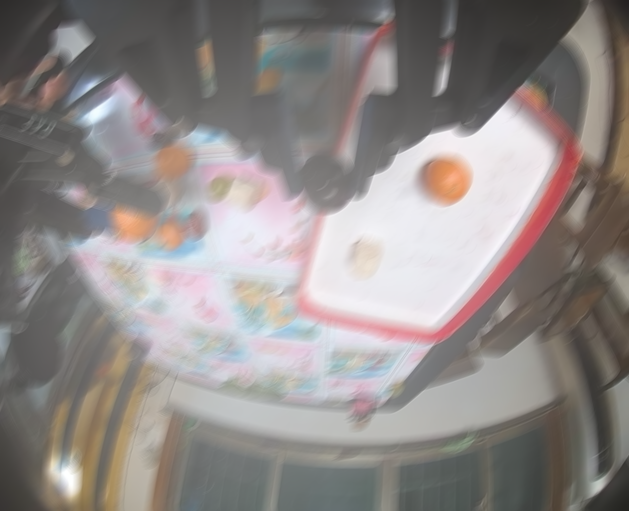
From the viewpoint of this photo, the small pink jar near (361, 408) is 53 centimetres away.
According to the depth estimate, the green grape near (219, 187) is 19 centimetres from the camera.
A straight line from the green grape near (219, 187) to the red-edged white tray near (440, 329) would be 32 centimetres long.
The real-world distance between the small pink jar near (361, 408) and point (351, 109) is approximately 64 centimetres.
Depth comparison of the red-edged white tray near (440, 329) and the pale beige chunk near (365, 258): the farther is the red-edged white tray.
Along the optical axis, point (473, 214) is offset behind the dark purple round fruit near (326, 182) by 9 centimetres.
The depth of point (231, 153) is 19 centimetres.
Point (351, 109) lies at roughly 14 centimetres from the camera.
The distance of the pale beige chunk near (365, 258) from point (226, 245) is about 16 centimetres.
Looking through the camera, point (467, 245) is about 22 centimetres away.
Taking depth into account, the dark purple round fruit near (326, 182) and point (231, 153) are 13 centimetres apart.
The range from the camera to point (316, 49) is 13 centimetres.
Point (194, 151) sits 19 centimetres from the camera.
